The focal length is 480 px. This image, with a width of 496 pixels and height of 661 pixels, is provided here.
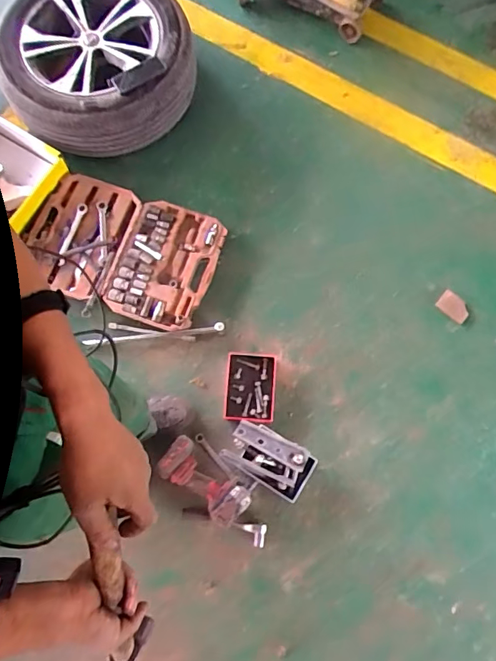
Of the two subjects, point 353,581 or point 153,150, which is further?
point 153,150

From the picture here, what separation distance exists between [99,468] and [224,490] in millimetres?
934

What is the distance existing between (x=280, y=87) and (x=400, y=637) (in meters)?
1.669

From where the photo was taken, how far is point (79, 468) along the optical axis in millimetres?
418

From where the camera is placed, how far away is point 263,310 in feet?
4.755

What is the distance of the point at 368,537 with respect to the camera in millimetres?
1327

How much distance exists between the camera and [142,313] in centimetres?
140.9

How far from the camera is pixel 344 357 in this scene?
1.426 m

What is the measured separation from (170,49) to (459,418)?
1.370m

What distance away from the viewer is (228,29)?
5.400 feet

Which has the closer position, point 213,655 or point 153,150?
point 213,655

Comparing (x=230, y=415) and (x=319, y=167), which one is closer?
(x=230, y=415)

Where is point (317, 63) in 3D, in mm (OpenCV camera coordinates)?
(235, -909, 1633)

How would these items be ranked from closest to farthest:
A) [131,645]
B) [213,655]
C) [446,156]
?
[131,645]
[213,655]
[446,156]

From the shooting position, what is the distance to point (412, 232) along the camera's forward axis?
4.936 ft

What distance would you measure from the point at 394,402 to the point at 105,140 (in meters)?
1.158

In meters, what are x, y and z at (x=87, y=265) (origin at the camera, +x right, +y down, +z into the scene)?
(-0.480, -0.194, 1.438)

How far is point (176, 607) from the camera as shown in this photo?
1.275 m

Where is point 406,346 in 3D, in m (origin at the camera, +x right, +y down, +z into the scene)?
(0.481, 0.048, 1.457)

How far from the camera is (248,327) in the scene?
1.435 m

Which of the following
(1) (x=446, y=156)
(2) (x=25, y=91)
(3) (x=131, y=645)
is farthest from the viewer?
(1) (x=446, y=156)

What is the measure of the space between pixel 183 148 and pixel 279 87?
1.284ft

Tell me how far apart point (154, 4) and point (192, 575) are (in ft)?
5.339
